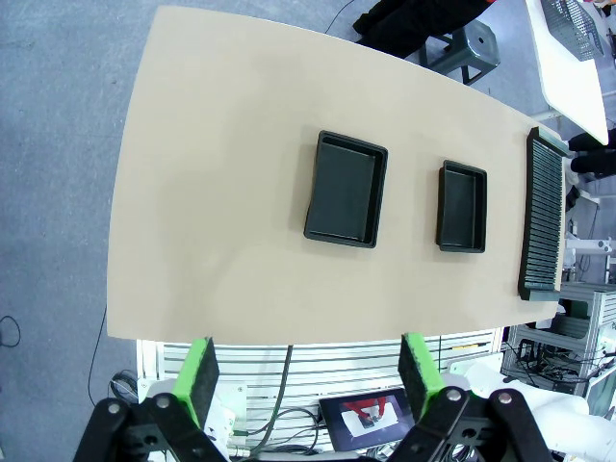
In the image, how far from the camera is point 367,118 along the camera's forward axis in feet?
2.105

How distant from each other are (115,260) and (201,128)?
25.7 centimetres

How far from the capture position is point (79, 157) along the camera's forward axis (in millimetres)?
1191

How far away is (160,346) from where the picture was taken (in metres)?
0.649

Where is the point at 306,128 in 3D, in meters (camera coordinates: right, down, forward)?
(-0.004, -0.192, 0.600)

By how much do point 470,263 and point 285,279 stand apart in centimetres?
43.9

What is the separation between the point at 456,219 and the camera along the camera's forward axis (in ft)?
2.369

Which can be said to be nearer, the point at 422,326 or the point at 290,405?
the point at 422,326

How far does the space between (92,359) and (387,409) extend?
1.212 meters

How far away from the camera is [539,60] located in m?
0.889

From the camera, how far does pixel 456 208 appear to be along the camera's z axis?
2.367ft

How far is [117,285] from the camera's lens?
0.498 metres

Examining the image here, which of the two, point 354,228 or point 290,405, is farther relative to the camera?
point 290,405

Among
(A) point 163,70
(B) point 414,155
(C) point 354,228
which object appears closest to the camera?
(A) point 163,70

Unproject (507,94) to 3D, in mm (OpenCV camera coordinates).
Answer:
(1440, -1022, 2082)

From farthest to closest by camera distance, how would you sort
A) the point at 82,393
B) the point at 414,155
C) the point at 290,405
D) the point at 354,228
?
the point at 82,393 → the point at 290,405 → the point at 414,155 → the point at 354,228

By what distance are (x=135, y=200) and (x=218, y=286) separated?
195mm

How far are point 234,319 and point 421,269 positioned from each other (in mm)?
386

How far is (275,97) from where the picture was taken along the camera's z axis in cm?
57.9

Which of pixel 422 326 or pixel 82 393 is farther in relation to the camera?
pixel 82 393

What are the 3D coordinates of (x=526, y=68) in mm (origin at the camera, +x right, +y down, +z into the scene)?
(1764, -1351, 2183)

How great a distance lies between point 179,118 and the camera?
524 millimetres

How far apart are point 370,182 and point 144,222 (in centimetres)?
40.7
